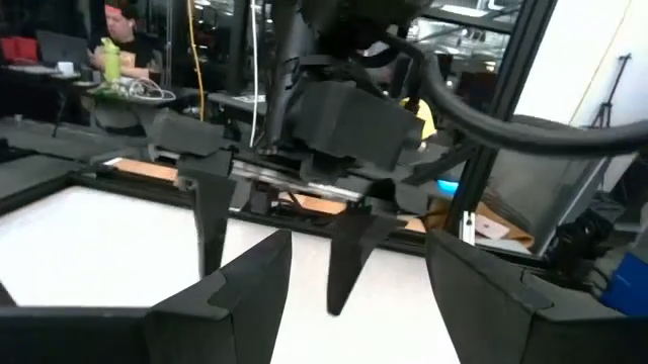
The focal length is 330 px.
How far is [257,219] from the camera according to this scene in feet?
2.04

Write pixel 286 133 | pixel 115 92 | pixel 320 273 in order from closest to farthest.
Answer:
pixel 286 133 < pixel 320 273 < pixel 115 92

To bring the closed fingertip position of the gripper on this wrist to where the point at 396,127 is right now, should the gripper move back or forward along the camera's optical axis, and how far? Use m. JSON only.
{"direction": "forward", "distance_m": 0.048}

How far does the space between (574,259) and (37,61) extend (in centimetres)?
281.5

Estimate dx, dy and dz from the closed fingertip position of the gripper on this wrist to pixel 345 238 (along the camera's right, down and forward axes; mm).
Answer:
(3, 18, 122)

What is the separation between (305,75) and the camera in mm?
194

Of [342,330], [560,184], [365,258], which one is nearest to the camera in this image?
[365,258]

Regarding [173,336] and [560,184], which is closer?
[173,336]

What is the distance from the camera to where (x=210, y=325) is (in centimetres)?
5.0

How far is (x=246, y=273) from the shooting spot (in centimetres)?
7.2

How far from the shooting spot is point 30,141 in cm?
266.2

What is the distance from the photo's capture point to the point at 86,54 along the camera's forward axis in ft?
6.74

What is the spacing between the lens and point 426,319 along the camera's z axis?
47.1 cm

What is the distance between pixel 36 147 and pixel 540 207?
3410 millimetres

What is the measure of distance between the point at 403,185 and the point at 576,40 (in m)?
3.21

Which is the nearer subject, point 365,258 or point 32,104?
point 365,258

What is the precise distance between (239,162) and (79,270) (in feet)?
1.27

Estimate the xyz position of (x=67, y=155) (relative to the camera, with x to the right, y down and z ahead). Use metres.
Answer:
(-2.053, -0.240, 2.564)

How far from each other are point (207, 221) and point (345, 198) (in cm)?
9.2

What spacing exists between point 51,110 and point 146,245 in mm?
3380

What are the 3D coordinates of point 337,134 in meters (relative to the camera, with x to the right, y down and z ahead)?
(0.005, -0.024, 0.154)

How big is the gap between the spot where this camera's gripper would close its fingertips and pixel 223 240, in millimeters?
101

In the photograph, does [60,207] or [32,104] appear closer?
[60,207]

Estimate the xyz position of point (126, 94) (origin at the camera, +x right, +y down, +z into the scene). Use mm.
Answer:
(-1110, -503, 1795)

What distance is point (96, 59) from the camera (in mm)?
2044

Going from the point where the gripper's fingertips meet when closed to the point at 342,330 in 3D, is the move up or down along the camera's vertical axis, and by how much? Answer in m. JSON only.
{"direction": "down", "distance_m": 0.168}

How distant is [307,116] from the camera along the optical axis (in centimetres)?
17.0
